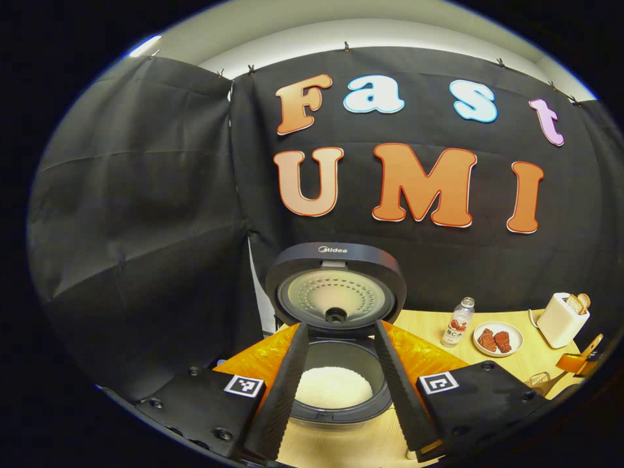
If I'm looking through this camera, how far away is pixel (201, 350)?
Approximately 78.5 cm.
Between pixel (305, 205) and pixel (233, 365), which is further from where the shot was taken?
The farther one is pixel (305, 205).
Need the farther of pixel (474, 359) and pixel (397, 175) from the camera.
Pixel (397, 175) lies farther out.
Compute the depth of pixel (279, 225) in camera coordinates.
The depth is 109.7 cm.
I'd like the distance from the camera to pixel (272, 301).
Roughly 38.0 cm from the viewpoint.
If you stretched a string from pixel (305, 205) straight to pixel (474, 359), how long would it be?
~93.3 cm
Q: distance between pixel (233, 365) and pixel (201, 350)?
105.4 cm
